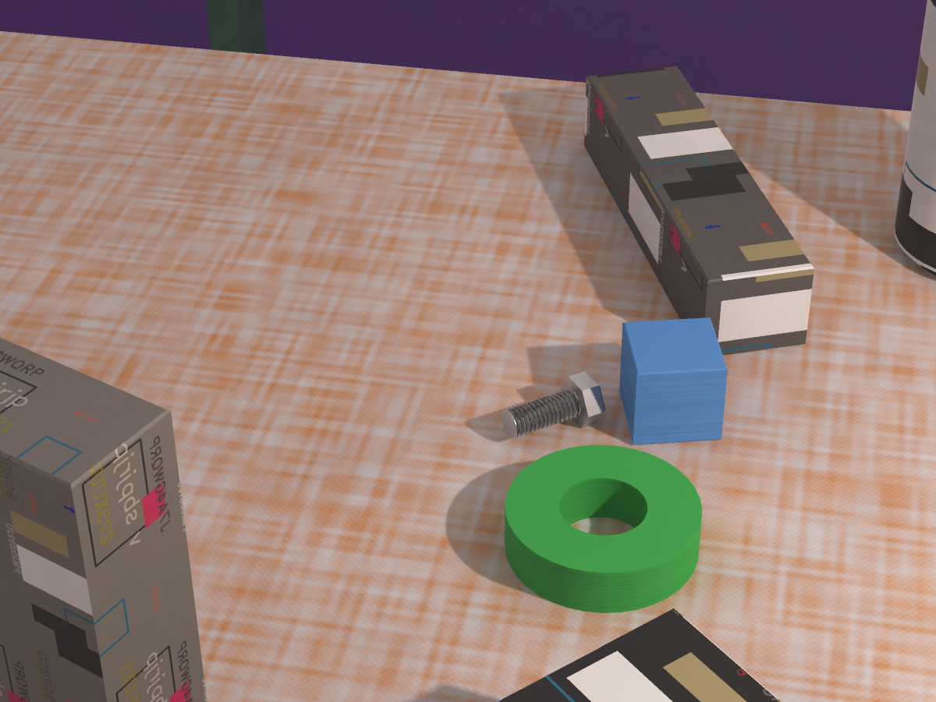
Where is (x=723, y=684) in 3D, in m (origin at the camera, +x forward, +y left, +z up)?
(0.556, -0.075, -0.097)

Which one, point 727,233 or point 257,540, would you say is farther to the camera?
point 727,233

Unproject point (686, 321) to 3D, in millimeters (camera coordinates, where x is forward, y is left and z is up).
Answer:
(755, -86, 12)

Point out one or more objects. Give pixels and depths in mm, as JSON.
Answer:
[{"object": "bolt", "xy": [558, 407], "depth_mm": 747}]

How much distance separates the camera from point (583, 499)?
0.71m

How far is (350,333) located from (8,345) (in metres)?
0.29

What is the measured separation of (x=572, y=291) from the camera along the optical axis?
836mm

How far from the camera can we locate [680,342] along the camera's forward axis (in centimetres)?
74.4

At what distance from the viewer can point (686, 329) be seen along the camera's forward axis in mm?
751

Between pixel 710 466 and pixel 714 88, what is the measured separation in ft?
5.85

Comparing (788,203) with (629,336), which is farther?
(788,203)

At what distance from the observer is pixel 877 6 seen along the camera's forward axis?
2.66 meters

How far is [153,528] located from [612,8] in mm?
2223

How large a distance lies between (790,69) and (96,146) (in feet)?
5.57

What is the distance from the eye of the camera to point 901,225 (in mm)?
848

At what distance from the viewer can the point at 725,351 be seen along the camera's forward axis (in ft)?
2.60

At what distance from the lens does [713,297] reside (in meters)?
0.78
